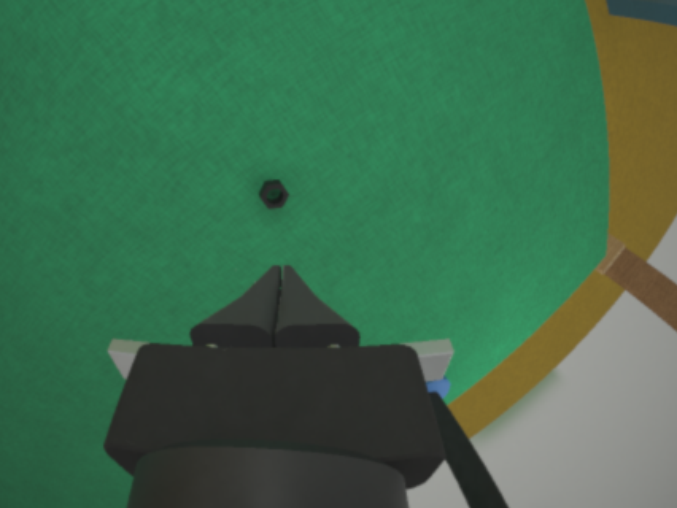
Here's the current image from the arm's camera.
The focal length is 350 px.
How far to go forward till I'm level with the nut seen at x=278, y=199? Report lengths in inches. ~5.0 inches
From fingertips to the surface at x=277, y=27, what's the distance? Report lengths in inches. ~6.6 inches
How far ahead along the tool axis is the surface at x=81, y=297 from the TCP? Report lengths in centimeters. ~7.8 centimeters
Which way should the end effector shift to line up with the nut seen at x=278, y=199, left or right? left
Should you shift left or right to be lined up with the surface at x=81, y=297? left
